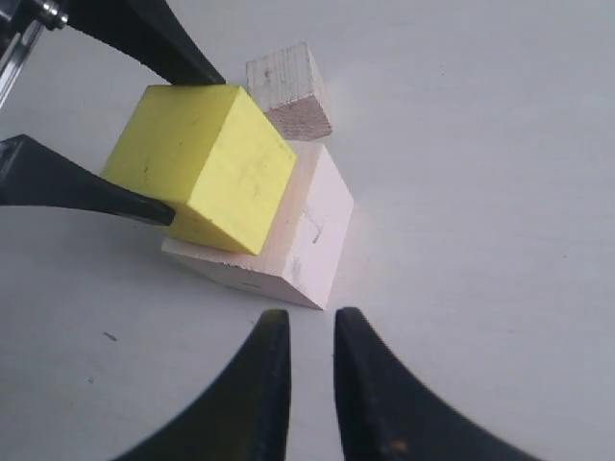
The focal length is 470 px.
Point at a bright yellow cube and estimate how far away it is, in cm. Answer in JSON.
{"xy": [199, 149], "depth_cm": 20.4}
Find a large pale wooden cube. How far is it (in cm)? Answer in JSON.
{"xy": [293, 271], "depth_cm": 25.7}
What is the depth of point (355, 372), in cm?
8.6
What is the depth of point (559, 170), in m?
0.298
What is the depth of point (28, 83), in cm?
53.4
